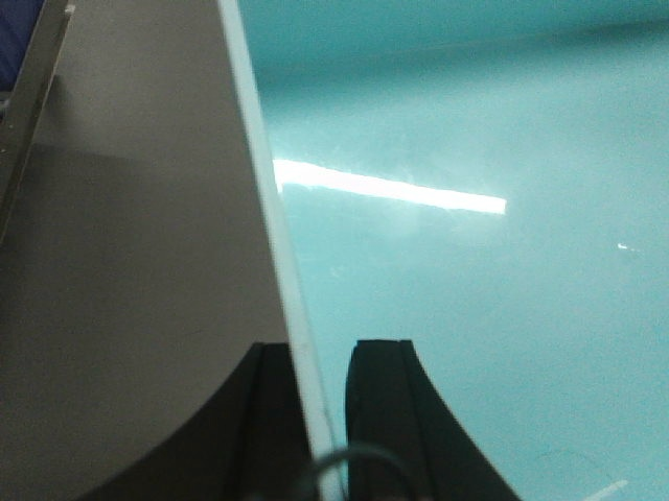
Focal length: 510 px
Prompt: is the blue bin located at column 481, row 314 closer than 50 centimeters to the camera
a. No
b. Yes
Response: b

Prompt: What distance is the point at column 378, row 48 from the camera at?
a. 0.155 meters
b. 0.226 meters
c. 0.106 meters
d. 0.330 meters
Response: b

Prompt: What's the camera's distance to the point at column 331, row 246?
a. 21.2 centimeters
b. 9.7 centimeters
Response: a

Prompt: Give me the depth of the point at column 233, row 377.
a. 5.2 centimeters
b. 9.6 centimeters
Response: b

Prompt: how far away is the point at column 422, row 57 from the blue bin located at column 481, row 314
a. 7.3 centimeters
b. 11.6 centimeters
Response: b

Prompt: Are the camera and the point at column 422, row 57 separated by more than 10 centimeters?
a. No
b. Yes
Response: b

